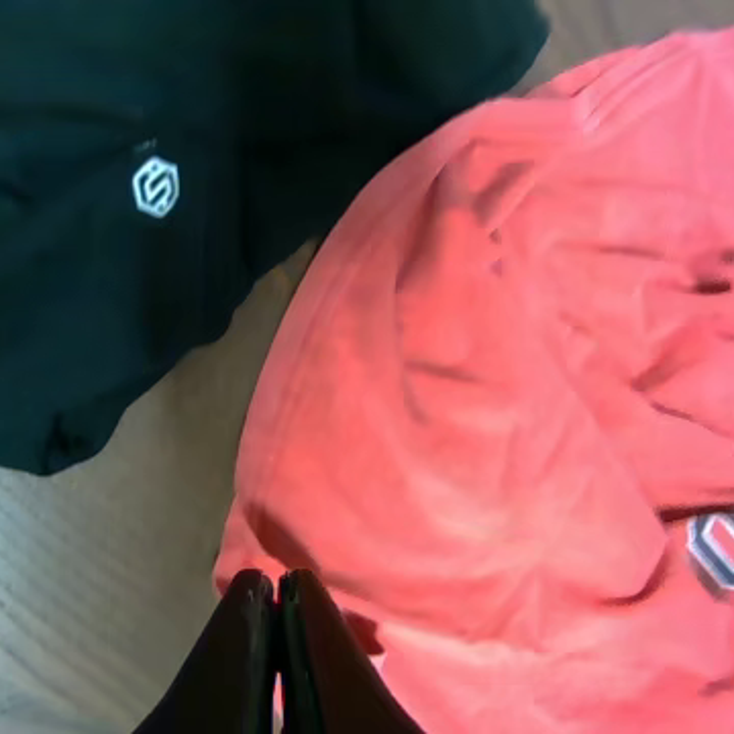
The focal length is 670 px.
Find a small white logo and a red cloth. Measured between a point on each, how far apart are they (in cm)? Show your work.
Small white logo: pixel (158, 184), depth ≈ 23.1 cm
Red cloth: pixel (533, 363), depth ≈ 29.9 cm
Gap in the image plane ≈ 16.9 cm
Depth gap = 29.9 - 23.1 = 6.8 cm
Straight-line distance = √(gap in the image plane² + depth gap²) = √(16.9² + 6.8²) = 18.2 cm
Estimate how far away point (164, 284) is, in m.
0.236
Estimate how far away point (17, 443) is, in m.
0.230
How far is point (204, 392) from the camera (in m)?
0.270
